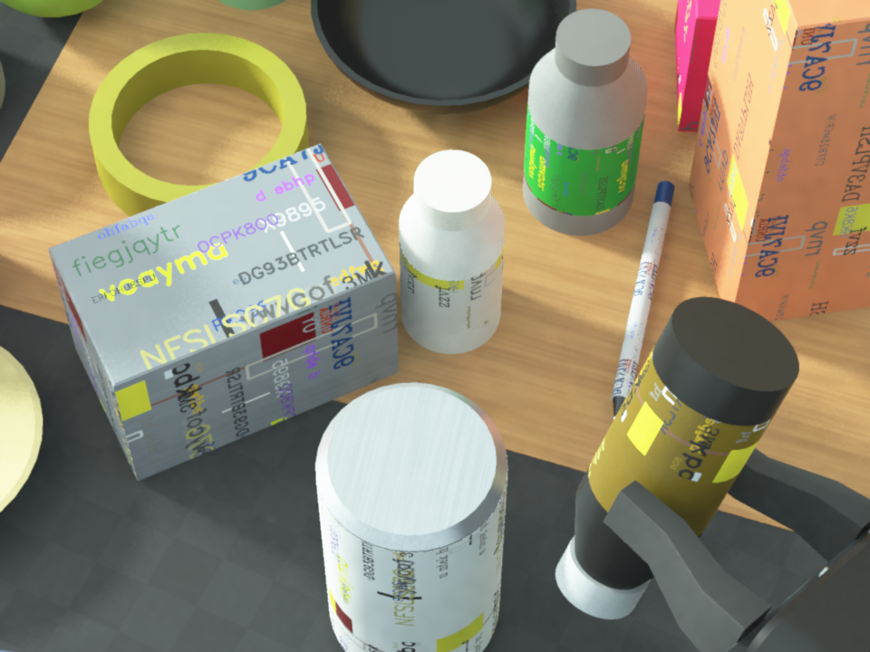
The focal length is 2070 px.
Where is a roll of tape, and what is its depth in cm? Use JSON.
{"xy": [176, 71], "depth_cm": 94.2}
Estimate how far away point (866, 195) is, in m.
0.813
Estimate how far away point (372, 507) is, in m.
0.699
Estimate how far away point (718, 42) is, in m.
0.829
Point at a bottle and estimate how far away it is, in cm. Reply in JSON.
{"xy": [451, 254], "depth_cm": 81.6}
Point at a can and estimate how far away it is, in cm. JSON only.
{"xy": [412, 521], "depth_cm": 69.6}
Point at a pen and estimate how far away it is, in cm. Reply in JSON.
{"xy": [642, 294], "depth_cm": 88.1}
